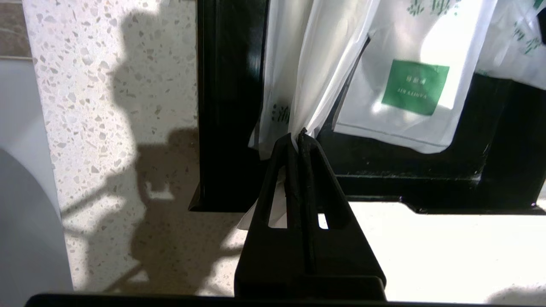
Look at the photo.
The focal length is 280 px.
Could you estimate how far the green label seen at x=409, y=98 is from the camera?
15.8 centimeters.
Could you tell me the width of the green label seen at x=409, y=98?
3.0 centimeters.
